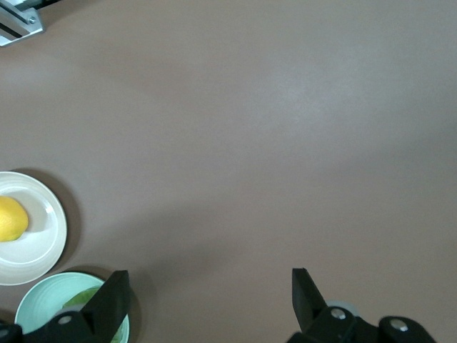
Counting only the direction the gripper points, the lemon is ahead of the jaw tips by 0.28 meters.
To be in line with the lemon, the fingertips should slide 0.34 meters left.
